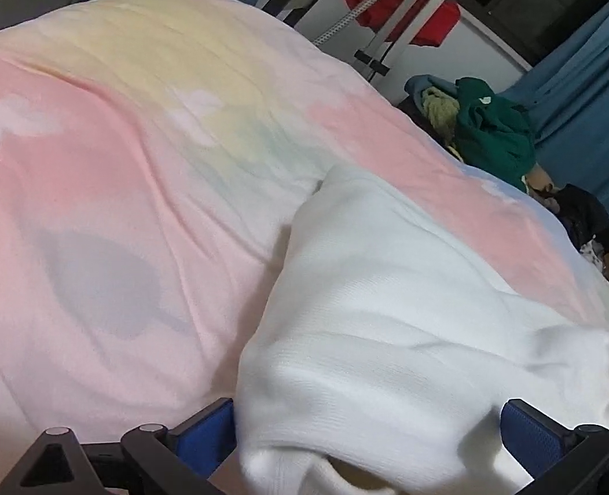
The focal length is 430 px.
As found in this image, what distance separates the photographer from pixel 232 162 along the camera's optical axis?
33.4 cm

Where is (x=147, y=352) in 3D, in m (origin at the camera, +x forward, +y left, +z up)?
(0.187, 0.074, -0.046)

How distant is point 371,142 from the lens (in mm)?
514

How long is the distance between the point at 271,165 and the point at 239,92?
10.6cm

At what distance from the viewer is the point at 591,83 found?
4.604 ft

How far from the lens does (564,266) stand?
58.8 centimetres

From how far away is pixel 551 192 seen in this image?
1.543 meters

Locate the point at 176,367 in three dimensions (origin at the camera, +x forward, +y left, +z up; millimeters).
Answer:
(191, 61, -54)

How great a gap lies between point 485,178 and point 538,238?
0.132m

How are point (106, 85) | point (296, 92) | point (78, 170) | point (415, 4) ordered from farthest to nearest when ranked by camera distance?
point (415, 4) → point (296, 92) → point (106, 85) → point (78, 170)

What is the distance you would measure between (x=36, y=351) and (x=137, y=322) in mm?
55

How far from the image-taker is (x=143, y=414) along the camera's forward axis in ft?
0.538

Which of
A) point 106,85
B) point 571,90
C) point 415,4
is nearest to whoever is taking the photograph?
point 106,85

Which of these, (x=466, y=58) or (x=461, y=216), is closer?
(x=461, y=216)

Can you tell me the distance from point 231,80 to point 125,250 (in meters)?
0.259

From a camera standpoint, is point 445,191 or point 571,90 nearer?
point 445,191

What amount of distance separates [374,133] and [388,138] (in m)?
0.024

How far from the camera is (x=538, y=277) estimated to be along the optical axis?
534 mm

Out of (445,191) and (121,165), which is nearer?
(121,165)

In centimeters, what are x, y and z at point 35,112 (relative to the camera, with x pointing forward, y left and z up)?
(23.9, 18.4, 9.4)

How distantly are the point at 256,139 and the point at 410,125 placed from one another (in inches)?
12.10

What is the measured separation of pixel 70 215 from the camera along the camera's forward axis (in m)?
0.208

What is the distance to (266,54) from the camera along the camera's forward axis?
1.593 ft
